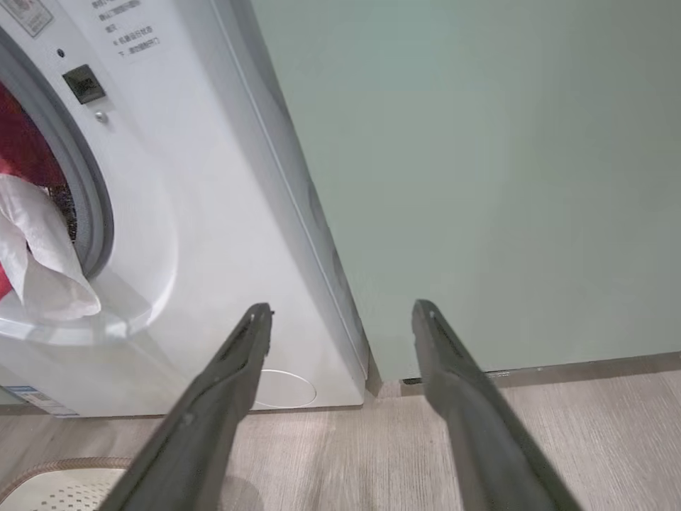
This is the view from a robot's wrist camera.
The direct distance between the spot at pixel <535, 42> and the washing machine at <190, 177> works out to 24.5 cm.
Between the washing machine at <190, 177> and the spot at pixel <535, 42>, the one that comes first in depth is the spot at pixel <535, 42>.
Measured from the camera, the spot at pixel <651, 286> is 31.9 cm away.
